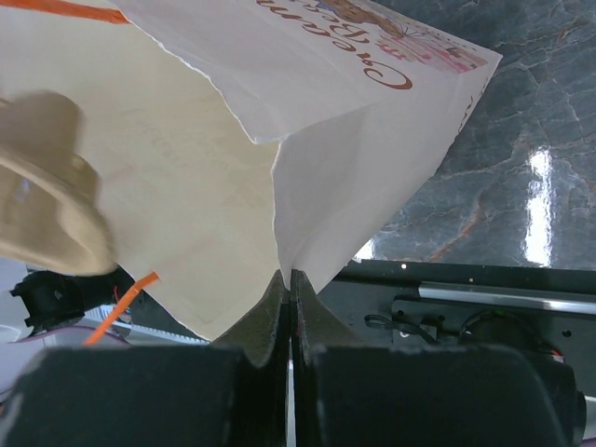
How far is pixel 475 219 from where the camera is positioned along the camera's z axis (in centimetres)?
33.3

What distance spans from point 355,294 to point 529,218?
0.613 ft

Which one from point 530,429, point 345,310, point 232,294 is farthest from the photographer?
point 345,310

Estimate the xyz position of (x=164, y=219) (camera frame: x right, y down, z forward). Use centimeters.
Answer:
(-7.4, -0.3, 20.6)

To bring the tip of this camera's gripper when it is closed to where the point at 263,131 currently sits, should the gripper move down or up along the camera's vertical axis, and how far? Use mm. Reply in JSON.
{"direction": "up", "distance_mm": 46}

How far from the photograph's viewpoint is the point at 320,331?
82mm

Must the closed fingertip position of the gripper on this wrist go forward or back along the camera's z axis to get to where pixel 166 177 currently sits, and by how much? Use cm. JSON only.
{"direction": "forward", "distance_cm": 6.6}

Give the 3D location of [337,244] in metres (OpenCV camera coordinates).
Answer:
(0.019, 0.009, 0.169)

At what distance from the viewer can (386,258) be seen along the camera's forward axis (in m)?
0.38

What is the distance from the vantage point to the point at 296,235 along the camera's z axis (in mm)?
132

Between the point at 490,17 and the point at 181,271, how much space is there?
1.024ft

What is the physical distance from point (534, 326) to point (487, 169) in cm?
14.0

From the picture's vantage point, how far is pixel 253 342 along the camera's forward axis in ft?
0.25

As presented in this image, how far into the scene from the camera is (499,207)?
0.32 metres

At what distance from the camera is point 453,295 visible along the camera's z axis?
0.35 meters

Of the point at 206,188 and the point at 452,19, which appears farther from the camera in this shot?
the point at 452,19

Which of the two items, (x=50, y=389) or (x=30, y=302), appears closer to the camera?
(x=50, y=389)

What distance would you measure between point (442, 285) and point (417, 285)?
2.5 cm

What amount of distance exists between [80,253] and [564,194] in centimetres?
35.2

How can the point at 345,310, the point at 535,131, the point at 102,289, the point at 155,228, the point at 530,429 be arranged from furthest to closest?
1. the point at 102,289
2. the point at 345,310
3. the point at 535,131
4. the point at 155,228
5. the point at 530,429

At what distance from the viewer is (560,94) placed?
11.17 inches

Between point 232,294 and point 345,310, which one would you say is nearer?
point 232,294

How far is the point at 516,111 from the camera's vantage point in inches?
11.82

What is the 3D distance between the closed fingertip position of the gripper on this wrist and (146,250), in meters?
0.09

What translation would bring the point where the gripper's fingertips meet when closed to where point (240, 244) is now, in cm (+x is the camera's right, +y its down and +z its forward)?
(-2.8, -1.0, 5.0)

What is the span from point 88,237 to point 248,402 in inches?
6.98

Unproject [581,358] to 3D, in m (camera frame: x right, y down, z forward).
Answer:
(0.241, 0.113, 0.305)
